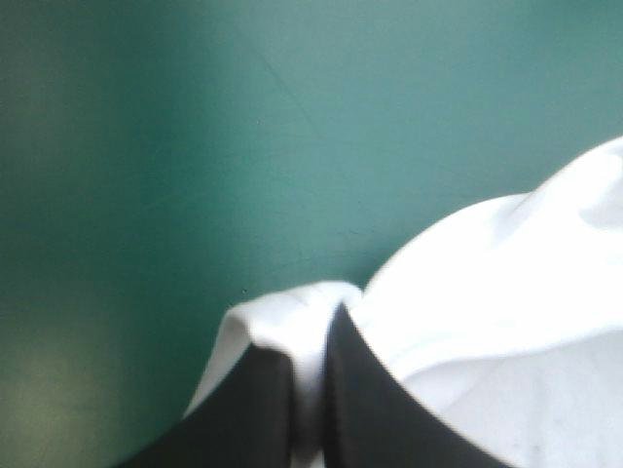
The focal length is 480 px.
Input: Tell me how far into the scene the spot at (378, 240) sits, measured from the camera.
Output: approximately 35.5 cm
Input: Tell me how far into the scene the spot at (45, 86) sits, measured from the camera.
Output: approximately 36.1 cm
Input: Tell me how far into the scene the spot at (120, 227) sits, measured from the camera.
Output: approximately 33.9 cm
Input: Tell me how far into the scene the spot at (330, 376) sits, measured from the camera.
Output: approximately 8.7 cm
Input: Tell me how far into the scene the spot at (566, 143) sits, measured from the camera.
Output: approximately 38.9 cm
Input: Tell me how far into the scene the spot at (193, 332) sits, measured from the camera.
Output: approximately 32.6 cm
Input: Give an estimate of the distance between the spot at (378, 240) and the spot at (193, 332).
Output: approximately 14.6 cm
Input: If you measured straight from the spot at (330, 376) to the spot at (566, 143) with a ruler, what would you get?
Output: approximately 37.3 cm
